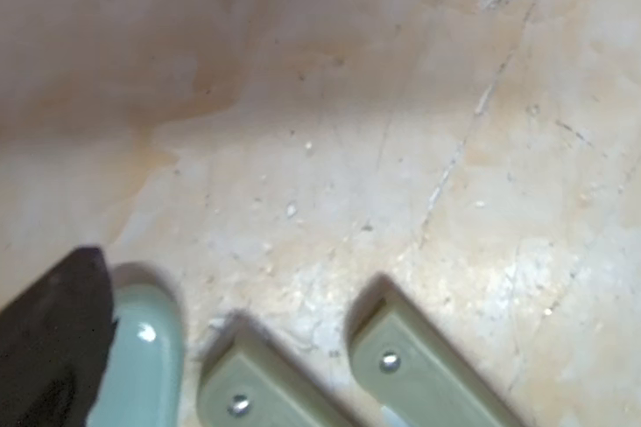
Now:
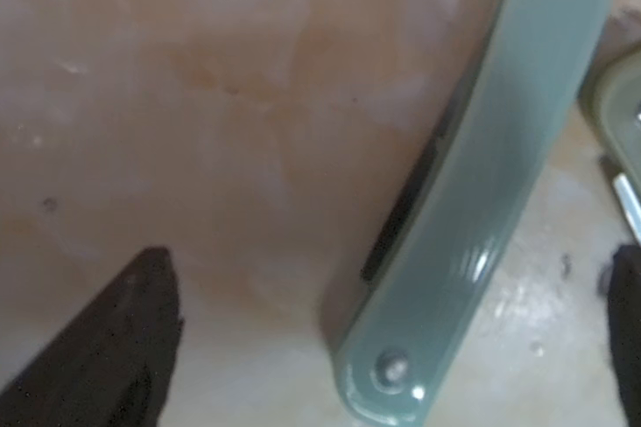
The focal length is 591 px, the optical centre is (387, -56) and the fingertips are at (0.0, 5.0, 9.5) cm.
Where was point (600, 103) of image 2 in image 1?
[201, 412]
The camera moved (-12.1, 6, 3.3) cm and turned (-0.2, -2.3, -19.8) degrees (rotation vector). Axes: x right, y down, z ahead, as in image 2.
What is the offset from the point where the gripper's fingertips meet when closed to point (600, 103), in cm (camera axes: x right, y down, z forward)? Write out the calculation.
Same point in image 1: (201, 412)
Lens distortion: small
Corrected for the turn = (201, 412) rotated by (0.2, 2.3, 19.8) degrees = (83, 316)
Shift in x = 83 - 600 = -517 px
Pixels from centre = 83 - 387 = -304 px
Depth = (focal length × move right - pixels from centre × move ahead) / shift = (591 × (-12.1) - (-304) × 3.3) / (-517) = (-7151.1 - (-1003.2)) / (-517) = -6147.9 / (-517) = 11.9 cm
Right of the camera ≈ 4.3 cm
Down from the camera ≈ 3.0 cm
Offset = (right, down, depth) - fingertips = (4.3, 3.0, 11.9) - (0.0, 5.0, 9.5) = (4.3, -2.0, 2.4) cm
Would closing now pinch that exact spot? no
